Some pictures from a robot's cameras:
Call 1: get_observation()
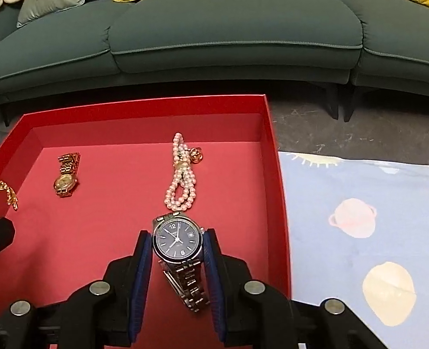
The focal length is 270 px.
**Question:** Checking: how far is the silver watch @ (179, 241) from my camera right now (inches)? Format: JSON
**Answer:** {"result_in": 4.5}

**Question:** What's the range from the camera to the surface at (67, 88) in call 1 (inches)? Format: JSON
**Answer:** {"result_in": 30.4}

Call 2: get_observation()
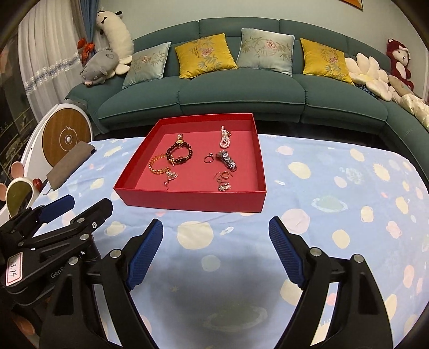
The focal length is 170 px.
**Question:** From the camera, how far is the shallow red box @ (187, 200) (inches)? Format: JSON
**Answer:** {"result_in": 9.1}

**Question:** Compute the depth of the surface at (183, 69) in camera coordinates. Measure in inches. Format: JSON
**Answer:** {"result_in": 39.9}

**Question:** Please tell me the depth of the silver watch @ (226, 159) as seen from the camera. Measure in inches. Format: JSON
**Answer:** {"result_in": 12.1}

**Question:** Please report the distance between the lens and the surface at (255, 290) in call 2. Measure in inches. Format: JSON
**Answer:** {"result_in": 6.3}

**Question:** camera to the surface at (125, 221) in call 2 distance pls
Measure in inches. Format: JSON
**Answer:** {"result_in": 9.8}

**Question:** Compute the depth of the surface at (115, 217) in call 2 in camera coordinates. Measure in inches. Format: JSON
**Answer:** {"result_in": 10.1}

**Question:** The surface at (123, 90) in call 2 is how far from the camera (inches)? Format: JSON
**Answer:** {"result_in": 40.0}

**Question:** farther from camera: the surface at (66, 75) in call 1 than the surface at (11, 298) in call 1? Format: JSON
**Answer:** {"result": true}

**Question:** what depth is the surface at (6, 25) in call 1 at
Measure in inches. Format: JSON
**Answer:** {"result_in": 32.3}

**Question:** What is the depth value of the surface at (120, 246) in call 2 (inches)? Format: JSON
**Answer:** {"result_in": 8.4}

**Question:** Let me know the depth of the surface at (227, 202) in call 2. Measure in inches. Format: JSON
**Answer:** {"result_in": 8.8}

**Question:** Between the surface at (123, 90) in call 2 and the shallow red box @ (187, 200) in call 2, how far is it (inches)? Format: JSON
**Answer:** {"result_in": 48.3}

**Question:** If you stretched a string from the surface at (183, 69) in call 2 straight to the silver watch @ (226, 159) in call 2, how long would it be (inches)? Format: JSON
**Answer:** {"result_in": 41.1}

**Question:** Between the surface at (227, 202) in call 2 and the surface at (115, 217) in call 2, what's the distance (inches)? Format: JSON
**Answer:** {"result_in": 8.2}

